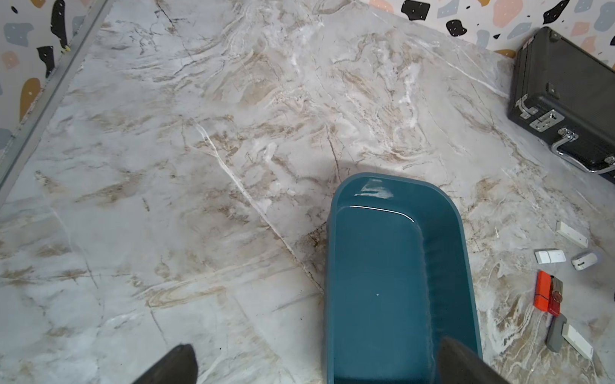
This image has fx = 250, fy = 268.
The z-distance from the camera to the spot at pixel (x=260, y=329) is 27.0 centimeters.
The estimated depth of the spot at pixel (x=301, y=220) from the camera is 32.2 centimeters.
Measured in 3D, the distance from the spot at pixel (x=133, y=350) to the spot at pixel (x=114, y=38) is 36.4 centimeters.
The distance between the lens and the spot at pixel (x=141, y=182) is 30.1 centimeters.
